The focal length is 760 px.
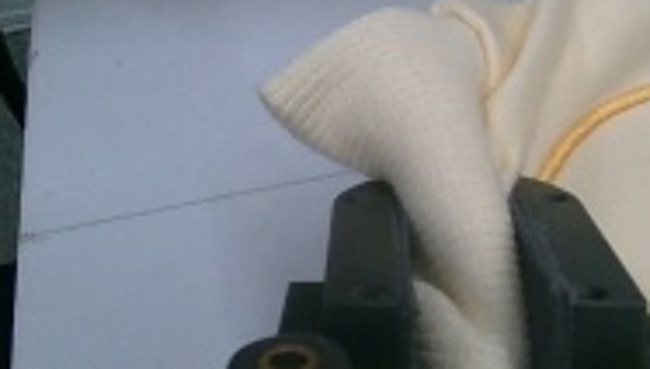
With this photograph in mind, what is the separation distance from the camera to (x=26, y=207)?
16.2 centimetres

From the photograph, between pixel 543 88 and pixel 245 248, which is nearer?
pixel 543 88

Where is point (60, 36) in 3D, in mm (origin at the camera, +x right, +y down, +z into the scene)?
(-63, -35, 187)

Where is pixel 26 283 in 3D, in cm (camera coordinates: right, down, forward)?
(-5.8, 1.9, 15.2)

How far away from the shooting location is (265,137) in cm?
16.6

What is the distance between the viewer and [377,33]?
0.096 metres

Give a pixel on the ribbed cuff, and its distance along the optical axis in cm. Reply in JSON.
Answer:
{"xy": [411, 109], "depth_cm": 9.3}

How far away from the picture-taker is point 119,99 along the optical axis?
0.575 ft

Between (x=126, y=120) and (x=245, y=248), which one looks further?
(x=126, y=120)

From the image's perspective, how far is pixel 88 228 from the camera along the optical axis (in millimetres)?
157

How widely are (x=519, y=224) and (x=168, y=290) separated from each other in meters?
0.081

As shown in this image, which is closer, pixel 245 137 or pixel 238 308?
pixel 238 308

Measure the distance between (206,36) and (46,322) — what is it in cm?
7.5

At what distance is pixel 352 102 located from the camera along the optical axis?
0.316 ft

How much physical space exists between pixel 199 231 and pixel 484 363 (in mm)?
85

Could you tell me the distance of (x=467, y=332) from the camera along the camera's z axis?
0.279ft

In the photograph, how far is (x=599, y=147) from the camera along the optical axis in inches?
4.69

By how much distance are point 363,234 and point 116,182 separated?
3.52 inches
